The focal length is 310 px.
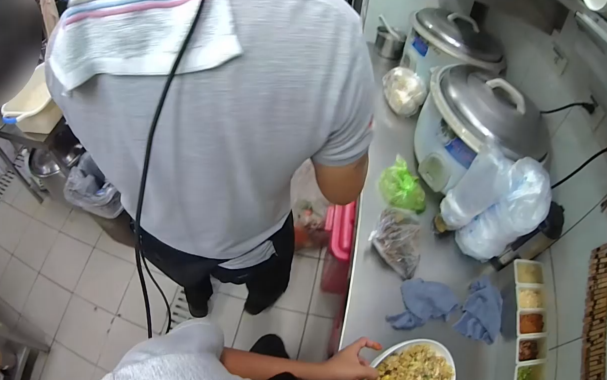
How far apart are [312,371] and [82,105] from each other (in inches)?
19.17

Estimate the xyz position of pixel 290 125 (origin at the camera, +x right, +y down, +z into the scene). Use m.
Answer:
(-0.012, -0.063, 0.297)

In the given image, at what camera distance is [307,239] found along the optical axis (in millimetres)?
1504

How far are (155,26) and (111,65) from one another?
0.202ft

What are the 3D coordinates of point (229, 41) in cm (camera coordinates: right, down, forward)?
(-5.9, -12.3, 22.7)

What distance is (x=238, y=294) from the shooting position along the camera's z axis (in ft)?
4.640

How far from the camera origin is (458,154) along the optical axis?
28.60 inches

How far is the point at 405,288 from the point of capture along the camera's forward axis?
692 millimetres

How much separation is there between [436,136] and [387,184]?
0.652 ft

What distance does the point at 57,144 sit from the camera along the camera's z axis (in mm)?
959

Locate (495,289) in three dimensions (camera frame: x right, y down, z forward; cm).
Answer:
(53.7, 28.1, 69.7)

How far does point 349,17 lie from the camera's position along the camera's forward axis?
265mm

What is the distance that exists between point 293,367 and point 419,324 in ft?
1.206

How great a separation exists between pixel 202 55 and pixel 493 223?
28.96 inches

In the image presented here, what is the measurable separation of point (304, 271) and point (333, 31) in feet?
4.499

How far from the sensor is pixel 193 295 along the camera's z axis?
115.4cm

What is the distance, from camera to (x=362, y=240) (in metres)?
0.772

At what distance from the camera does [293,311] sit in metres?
1.397
